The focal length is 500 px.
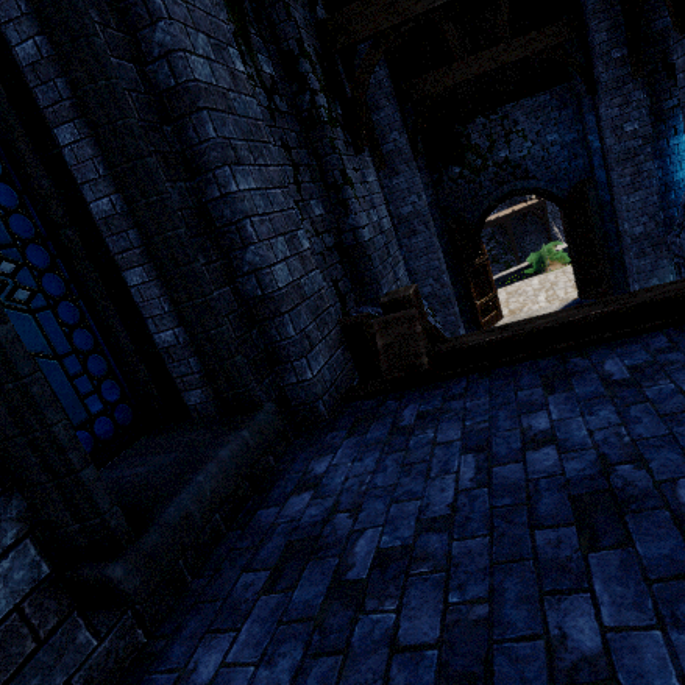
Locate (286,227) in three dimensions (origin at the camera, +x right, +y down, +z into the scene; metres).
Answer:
(-0.45, -0.96, 4.34)

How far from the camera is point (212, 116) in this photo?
3.68 m

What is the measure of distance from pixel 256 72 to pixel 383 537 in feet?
16.0

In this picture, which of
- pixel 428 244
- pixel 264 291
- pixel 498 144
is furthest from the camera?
pixel 498 144

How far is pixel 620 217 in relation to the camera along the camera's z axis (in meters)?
11.5

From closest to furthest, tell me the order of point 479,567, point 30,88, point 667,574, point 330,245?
1. point 667,574
2. point 479,567
3. point 30,88
4. point 330,245

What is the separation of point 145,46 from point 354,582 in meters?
3.58

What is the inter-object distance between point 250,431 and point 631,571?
2.11 m

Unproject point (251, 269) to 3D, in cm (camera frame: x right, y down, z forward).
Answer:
(-65, -54, 388)

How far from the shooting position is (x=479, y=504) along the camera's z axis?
2.40 meters

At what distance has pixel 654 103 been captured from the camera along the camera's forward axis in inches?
413

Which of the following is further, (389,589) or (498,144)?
(498,144)

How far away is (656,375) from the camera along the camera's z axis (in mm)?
2938

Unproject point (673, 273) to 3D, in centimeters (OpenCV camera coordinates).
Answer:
(808, -168, 1137)

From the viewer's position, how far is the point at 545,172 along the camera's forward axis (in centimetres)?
1418

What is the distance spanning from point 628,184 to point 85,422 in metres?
11.9

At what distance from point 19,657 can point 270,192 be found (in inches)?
132

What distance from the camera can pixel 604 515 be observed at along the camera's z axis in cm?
200

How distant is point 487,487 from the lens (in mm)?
2504

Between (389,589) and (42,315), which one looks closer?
(389,589)

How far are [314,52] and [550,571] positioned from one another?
6.61m

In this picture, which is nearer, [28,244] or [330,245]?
[28,244]

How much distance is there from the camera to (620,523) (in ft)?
6.31
